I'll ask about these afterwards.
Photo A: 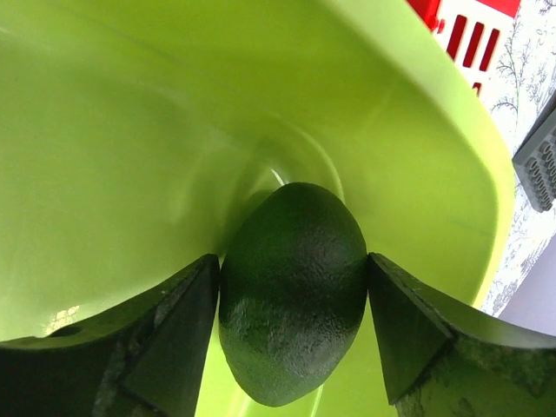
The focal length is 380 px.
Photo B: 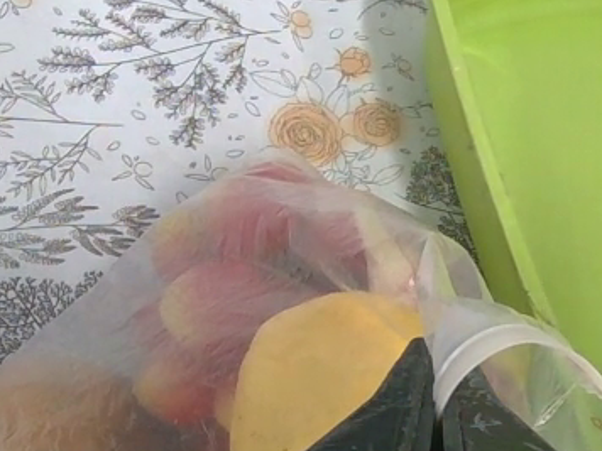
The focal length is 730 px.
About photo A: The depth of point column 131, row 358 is 6.7 centimetres.
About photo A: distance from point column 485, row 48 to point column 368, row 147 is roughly 8.7 centimetres
